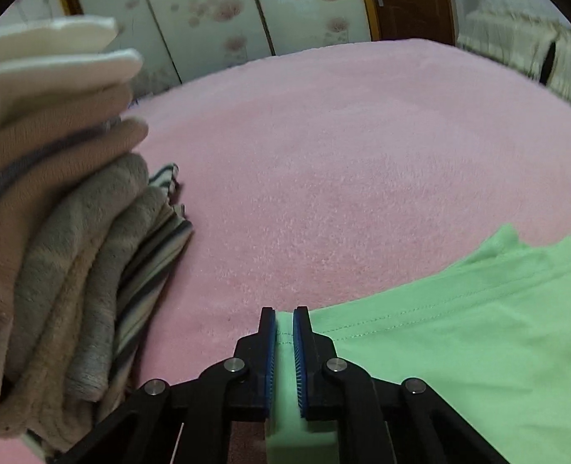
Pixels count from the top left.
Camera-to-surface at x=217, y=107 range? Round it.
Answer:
19 inches, roughly.
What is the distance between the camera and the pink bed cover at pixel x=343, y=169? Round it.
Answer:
Close to 8 inches.
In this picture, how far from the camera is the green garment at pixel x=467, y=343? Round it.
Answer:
4 inches from the camera.
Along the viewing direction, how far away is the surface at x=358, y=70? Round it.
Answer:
The camera is 19 inches from the surface at x=358, y=70.
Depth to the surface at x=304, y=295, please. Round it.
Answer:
5 inches or so.
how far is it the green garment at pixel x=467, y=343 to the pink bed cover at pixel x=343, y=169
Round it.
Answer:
About 6 inches.
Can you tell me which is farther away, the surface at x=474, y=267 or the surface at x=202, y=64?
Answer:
That would be the surface at x=202, y=64.
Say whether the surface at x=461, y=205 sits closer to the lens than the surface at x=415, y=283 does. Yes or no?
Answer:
No
